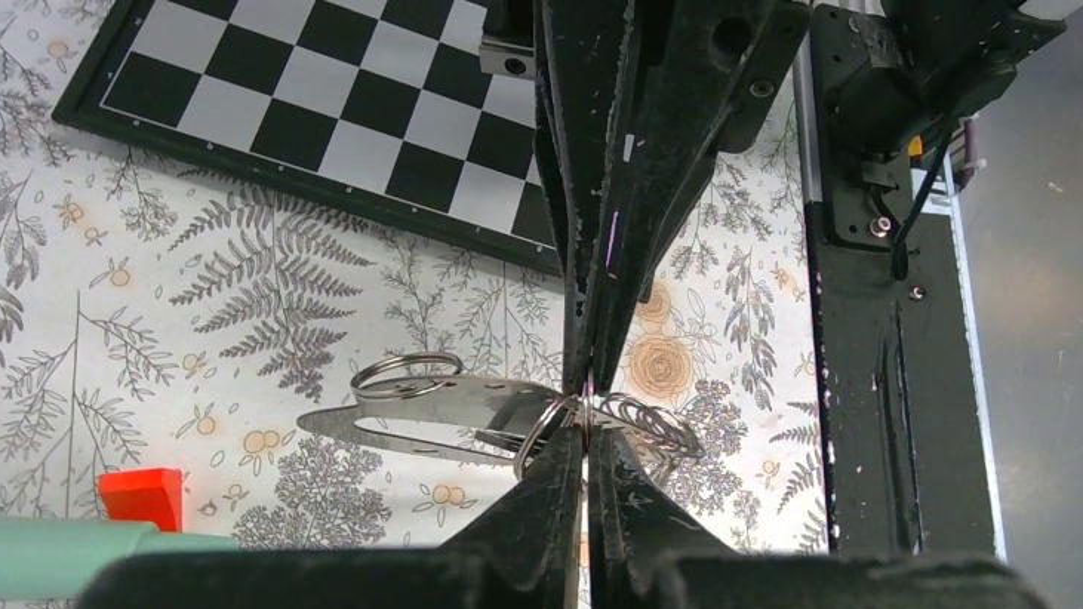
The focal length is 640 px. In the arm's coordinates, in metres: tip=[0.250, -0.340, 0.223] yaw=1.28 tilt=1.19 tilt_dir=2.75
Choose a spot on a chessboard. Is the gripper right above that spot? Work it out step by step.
Chessboard: pixel (323, 97)
Where the gripper would land: (502, 511)
Offset right in the image: about -0.114 m
Offset up in the image: about 0.220 m
Image right, in the arm's axes = (cos(yaw), sin(yaw)) = (cos(1.28), sin(1.28)) = (0.287, 0.958)
Image up, in the arm's axes = (-sin(yaw), cos(yaw)) = (-0.958, 0.287)
Move = offset right * image right + offset up * image up = -0.114 * (0.287, 0.958) + 0.220 * (-0.958, 0.287) = (-0.243, -0.046) m
Goal = tip + move = (0.250, -0.340) + (-0.243, -0.046) = (0.007, -0.386) m
Length of the move = sqrt((-0.243)^2 + (-0.046)^2) = 0.247 m
Lined up (within 0.02 m)? 0.247 >= 0.02, so no
